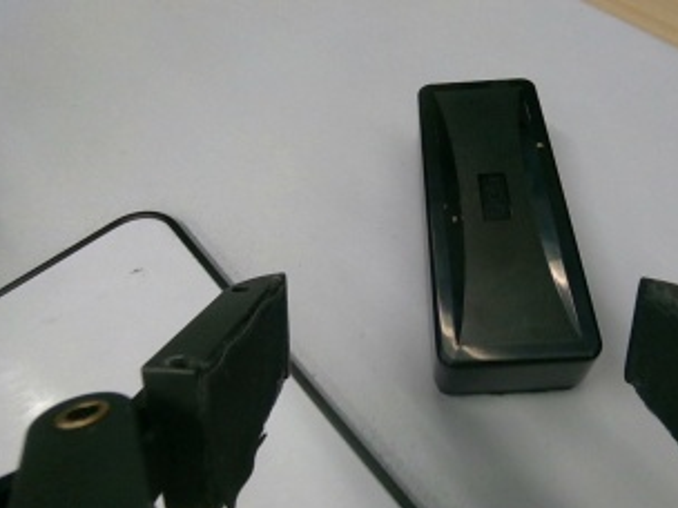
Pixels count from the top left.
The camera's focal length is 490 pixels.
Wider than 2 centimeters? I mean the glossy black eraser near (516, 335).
yes
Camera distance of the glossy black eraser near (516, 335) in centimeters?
14.4
